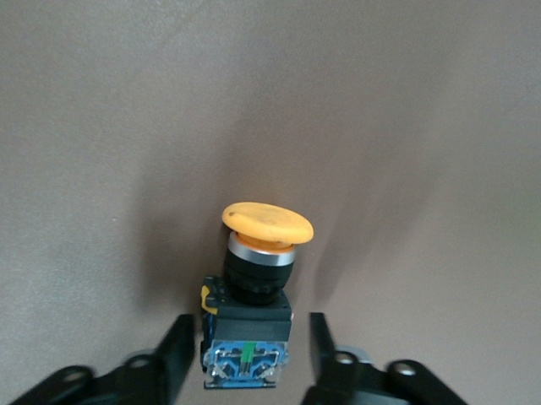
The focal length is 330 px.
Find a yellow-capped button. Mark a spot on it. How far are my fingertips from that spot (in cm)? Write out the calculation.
Where the fingertips would meet: pixel (252, 329), depth ≈ 16.4 cm
Yellow-capped button: pixel (265, 225), depth ≈ 12.2 cm
Ahead = object depth - fingertip depth = 12.2 - 16.4 = -4.2 cm
Right of the fingertips ≈ 0.8 cm
Down from the fingertips ≈ -5.5 cm
Distance = sqrt(ahead^2 + right^2 + down^2) = sqrt((-4.2)^2 + 0.8^2 + (-5.5)^2) = 7.0 cm
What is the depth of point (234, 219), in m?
0.126
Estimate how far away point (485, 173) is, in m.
0.182
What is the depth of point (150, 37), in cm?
12.9
